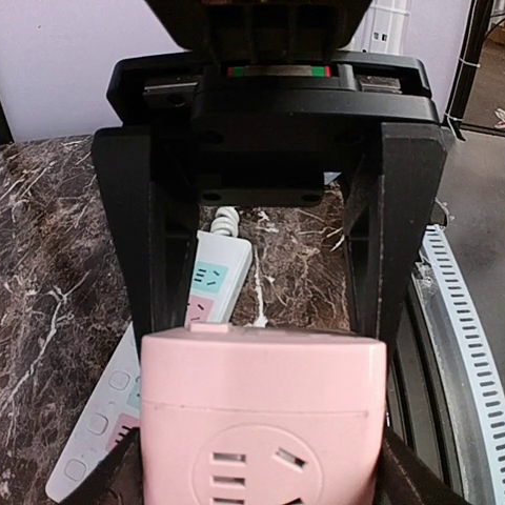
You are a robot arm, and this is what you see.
How far do I shift left or right to line up with the white power strip @ (x=110, y=412)?
A. 0.112 m to the left
B. 0.112 m to the right
-> A.
